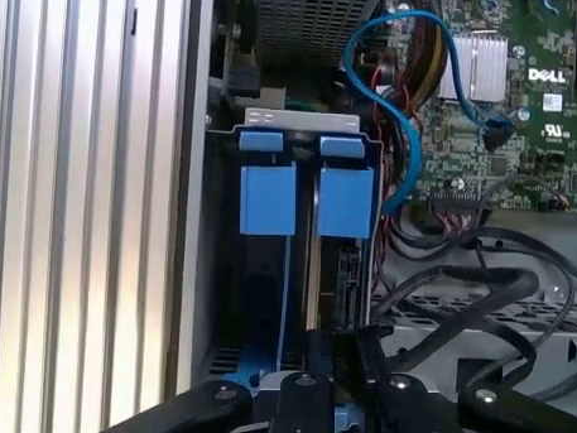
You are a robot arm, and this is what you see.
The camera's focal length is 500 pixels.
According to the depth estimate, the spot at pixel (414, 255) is 34 cm from the camera.
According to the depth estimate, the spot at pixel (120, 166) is 33 cm from the camera.
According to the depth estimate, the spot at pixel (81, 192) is 33 cm from the camera.
